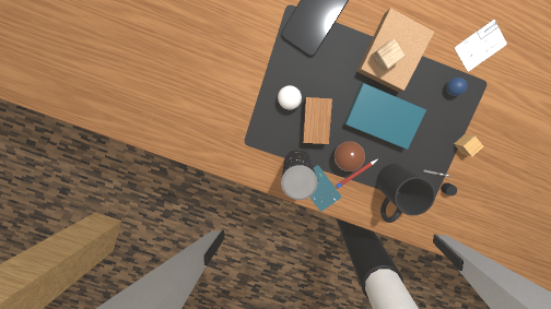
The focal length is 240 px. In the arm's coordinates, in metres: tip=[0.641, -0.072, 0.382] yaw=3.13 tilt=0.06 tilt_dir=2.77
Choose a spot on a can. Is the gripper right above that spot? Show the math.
Can: at (299, 176)
Spot straight below the gripper: (301, 136)
Error right in the picture: about -0.008 m
Error up in the picture: about -0.040 m
Picture right, in the arm's axes = (cos(yaw), sin(yaw)) = (cos(3.13), sin(3.13)) = (-1.000, 0.012)
Picture up, in the arm's axes = (-sin(yaw), cos(yaw)) = (-0.012, -1.000)
Move = error right * picture right + error up * picture up = -0.008 * (-1.000, 0.012) + (-0.040) * (-0.012, -1.000) = (0.008, 0.040) m
Target = tip + move = (0.641, -0.072) + (0.008, 0.040) = (0.649, -0.032) m
Distance to move = sqrt(0.008^2 + 0.040^2) = 0.041 m
Lined up (within 0.02 m)? 0.041 >= 0.02, so no
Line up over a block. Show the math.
Block: at (317, 120)
Spot straight below the gripper: (301, 136)
Error right in the picture: about 0.028 m
Error up in the picture: about 0.033 m
Picture right, in the arm's axes = (cos(yaw), sin(yaw)) = (cos(3.13), sin(3.13)) = (-1.000, 0.012)
Picture up, in the arm's axes = (-sin(yaw), cos(yaw)) = (-0.012, -1.000)
Move = error right * picture right + error up * picture up = 0.028 * (-1.000, 0.012) + 0.033 * (-0.012, -1.000) = (-0.028, -0.033) m
Target = tip + move = (0.641, -0.072) + (-0.028, -0.033) = (0.613, -0.105) m
Distance to move = sqrt((-0.028)^2 + (-0.033)^2) = 0.043 m
Already lined up (within 0.02 m)? 0.043 >= 0.02, so no
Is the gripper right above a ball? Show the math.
Ball: at (290, 97)
Spot straight below the gripper: (301, 136)
Error right in the picture: about -0.021 m
Error up in the picture: about 0.073 m
Picture right, in the arm's axes = (cos(yaw), sin(yaw)) = (cos(3.13), sin(3.13)) = (-1.000, 0.012)
Picture up, in the arm's axes = (-sin(yaw), cos(yaw)) = (-0.012, -1.000)
Move = error right * picture right + error up * picture up = -0.021 * (-1.000, 0.012) + 0.073 * (-0.012, -1.000) = (0.020, -0.073) m
Target = tip + move = (0.641, -0.072) + (0.020, -0.073) = (0.661, -0.145) m
Distance to move = sqrt(0.020^2 + (-0.073)^2) = 0.076 m
Lined up (within 0.02 m)? 0.076 >= 0.02, so no
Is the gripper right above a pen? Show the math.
Pen: at (355, 174)
Spot straight below the gripper: (301, 136)
Error right in the picture: about 0.109 m
Error up in the picture: about -0.074 m
Picture right, in the arm's axes = (cos(yaw), sin(yaw)) = (cos(3.13), sin(3.13)) = (-1.000, 0.012)
Picture up, in the arm's axes = (-sin(yaw), cos(yaw)) = (-0.012, -1.000)
Move = error right * picture right + error up * picture up = 0.109 * (-1.000, 0.012) + (-0.074) * (-0.012, -1.000) = (-0.108, 0.075) m
Target = tip + move = (0.641, -0.072) + (-0.108, 0.075) = (0.533, 0.003) m
Distance to move = sqrt((-0.108)^2 + 0.075^2) = 0.131 m
Lined up (within 0.02 m)? 0.131 >= 0.02, so no
